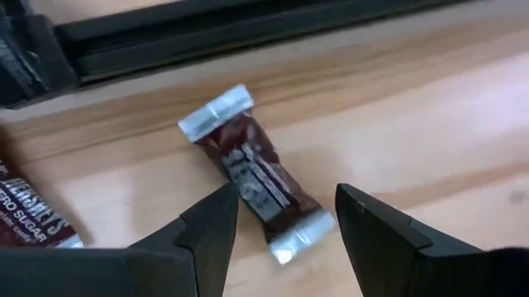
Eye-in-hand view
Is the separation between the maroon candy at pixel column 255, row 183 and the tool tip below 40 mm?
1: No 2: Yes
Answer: 2: Yes
